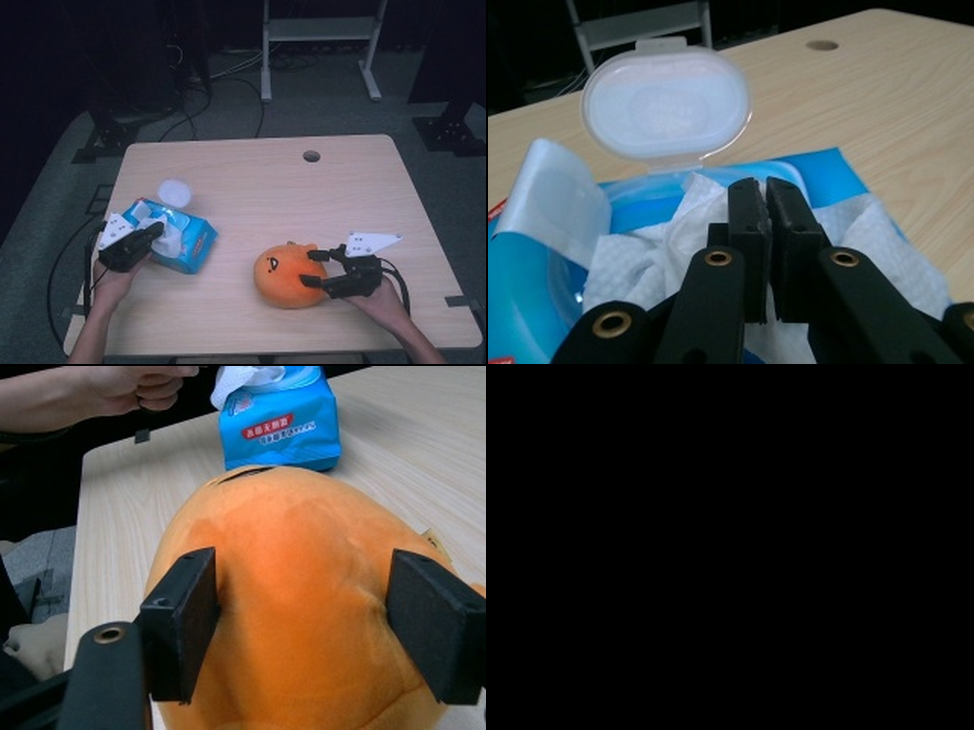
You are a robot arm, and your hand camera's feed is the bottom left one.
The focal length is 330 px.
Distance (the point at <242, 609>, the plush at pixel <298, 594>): 1.7 cm
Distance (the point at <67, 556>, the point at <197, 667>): 157.8 cm
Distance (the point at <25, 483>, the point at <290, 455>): 29.0 cm
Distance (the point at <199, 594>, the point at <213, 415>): 47.7 cm
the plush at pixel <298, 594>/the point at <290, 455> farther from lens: the point at <290, 455>
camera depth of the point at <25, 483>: 37.5 cm
